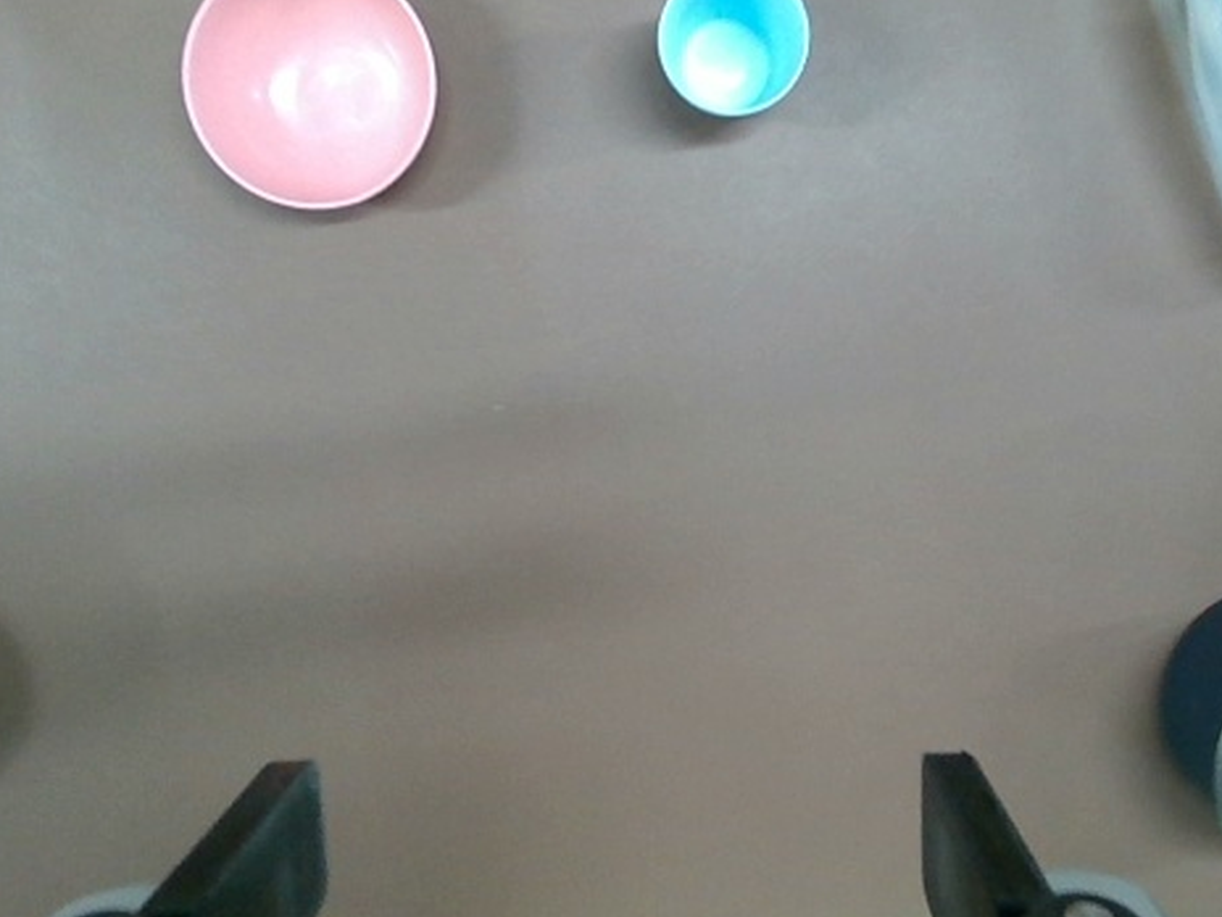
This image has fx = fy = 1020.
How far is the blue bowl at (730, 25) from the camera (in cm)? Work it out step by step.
Real size ≈ 8.1 cm
Edges: (659, 38), (807, 38)
Size in pixels = 807 - 659 = 148 px
Distance = focal length · real size / size in pixels = 1020 · 8.1 / 148 = 55.8 cm
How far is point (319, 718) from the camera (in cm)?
64.7
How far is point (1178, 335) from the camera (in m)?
0.621
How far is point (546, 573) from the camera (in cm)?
63.6
